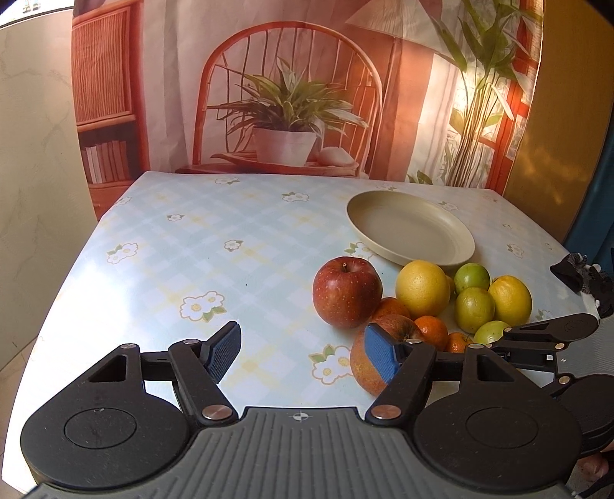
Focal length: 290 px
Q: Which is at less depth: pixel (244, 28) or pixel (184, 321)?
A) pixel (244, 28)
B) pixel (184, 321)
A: B
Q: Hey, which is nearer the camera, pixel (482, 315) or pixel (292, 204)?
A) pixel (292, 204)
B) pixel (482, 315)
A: B
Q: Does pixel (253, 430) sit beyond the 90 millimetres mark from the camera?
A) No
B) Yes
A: A
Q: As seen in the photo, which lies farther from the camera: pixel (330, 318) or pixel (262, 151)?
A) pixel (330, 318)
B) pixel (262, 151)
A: B
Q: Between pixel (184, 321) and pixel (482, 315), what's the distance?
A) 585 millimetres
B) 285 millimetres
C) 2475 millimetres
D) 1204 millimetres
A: B
